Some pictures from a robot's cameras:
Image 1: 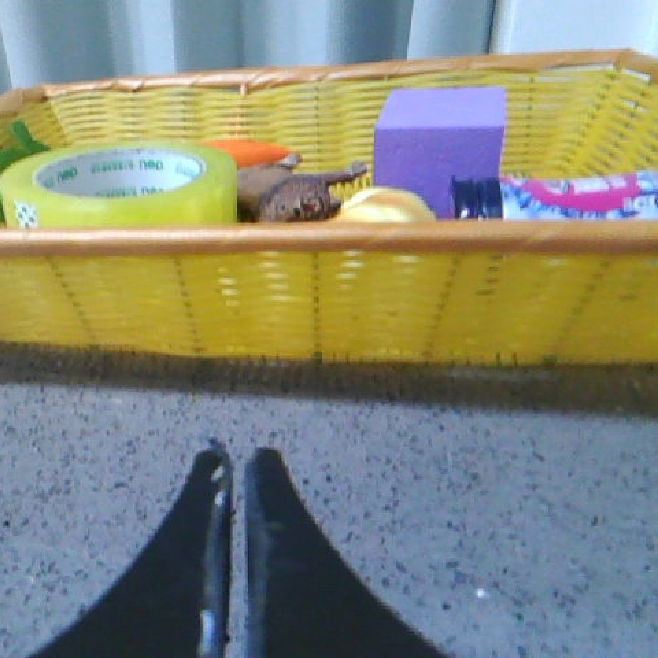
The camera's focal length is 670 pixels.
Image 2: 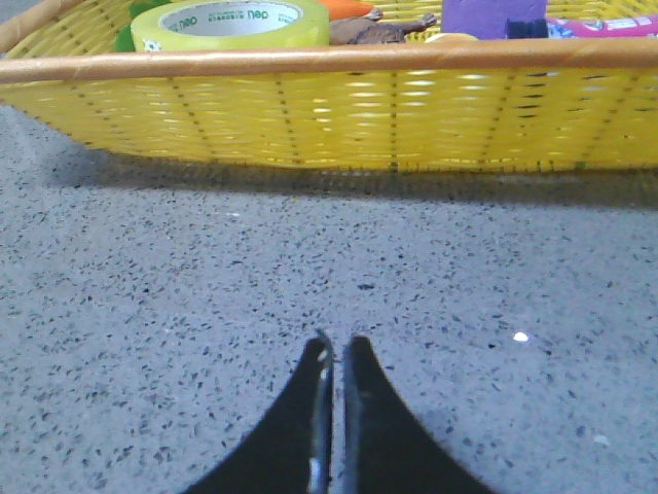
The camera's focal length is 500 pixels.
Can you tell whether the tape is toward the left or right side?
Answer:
Left
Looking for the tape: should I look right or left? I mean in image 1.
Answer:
Left
